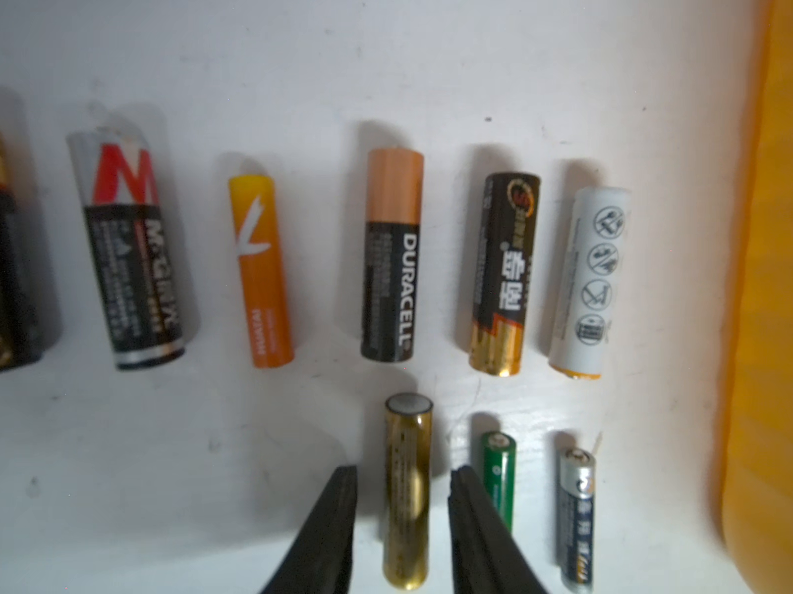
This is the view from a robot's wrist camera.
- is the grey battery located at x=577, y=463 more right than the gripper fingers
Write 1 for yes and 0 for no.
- 1
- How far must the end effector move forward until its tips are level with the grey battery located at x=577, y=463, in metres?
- 0.006 metres
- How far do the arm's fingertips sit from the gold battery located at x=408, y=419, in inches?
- 0.8 inches
